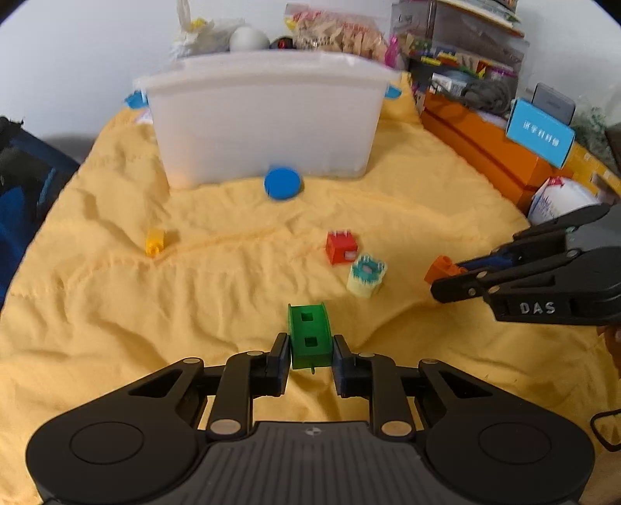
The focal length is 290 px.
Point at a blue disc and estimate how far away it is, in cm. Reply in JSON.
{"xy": [283, 183], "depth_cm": 29.4}
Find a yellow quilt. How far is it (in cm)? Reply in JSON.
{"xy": [96, 314], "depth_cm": 17.5}
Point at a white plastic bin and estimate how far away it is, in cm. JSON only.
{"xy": [229, 116], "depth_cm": 24.5}
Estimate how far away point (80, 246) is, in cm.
21.3
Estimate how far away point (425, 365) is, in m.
0.091
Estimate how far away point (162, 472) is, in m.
0.042
